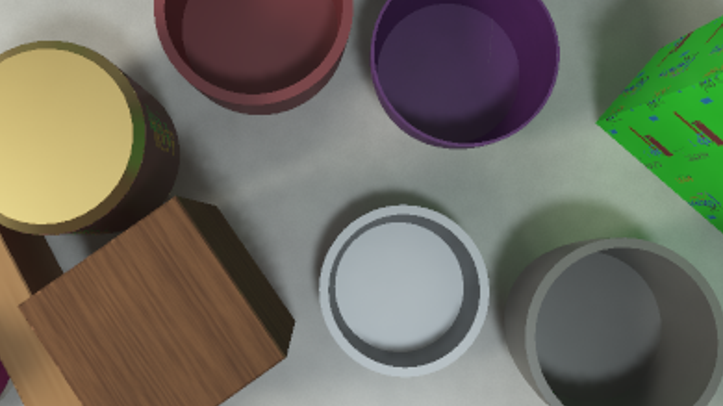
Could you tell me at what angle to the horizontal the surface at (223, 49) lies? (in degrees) around 0 deg
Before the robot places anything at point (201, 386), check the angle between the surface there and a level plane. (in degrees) around 0 deg
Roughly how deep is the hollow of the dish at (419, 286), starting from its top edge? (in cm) around 2.9cm
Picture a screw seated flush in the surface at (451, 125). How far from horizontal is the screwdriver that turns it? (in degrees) around 90 deg
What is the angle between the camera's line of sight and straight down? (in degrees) around 3 deg
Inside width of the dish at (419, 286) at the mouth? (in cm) around 6.7cm
